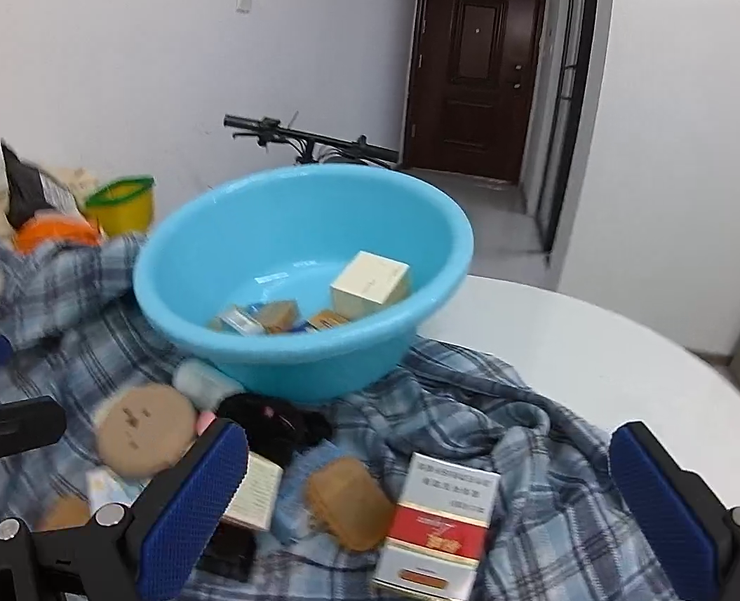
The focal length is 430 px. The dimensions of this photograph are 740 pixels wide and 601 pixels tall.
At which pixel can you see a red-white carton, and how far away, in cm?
(438, 524), 22.7 cm

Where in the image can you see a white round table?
(603, 348)

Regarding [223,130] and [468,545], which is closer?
[468,545]

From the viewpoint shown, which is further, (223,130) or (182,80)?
(223,130)

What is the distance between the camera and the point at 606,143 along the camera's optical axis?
131.2 cm

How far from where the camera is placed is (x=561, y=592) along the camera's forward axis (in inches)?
7.90

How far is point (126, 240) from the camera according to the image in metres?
0.400

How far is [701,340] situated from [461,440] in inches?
73.96

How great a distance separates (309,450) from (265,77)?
1613 millimetres

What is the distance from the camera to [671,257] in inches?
55.70

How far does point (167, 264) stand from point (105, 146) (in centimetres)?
77.7

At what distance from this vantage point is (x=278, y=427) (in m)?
0.263

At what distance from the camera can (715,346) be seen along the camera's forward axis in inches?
59.58

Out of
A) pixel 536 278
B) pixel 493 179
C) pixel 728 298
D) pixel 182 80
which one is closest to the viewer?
pixel 182 80

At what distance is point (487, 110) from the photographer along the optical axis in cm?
376.9

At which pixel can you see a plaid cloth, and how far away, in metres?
(568, 531), 0.223 metres

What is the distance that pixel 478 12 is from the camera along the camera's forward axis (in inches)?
130.00

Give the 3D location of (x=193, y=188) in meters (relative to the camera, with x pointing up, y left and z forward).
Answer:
(0.357, 0.584, 1.293)

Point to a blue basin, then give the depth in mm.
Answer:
(301, 264), 515 mm

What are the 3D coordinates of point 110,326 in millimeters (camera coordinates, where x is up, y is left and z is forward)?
(-26, 270, 386)

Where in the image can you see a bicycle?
(315, 145)

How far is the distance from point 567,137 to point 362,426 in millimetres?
2489
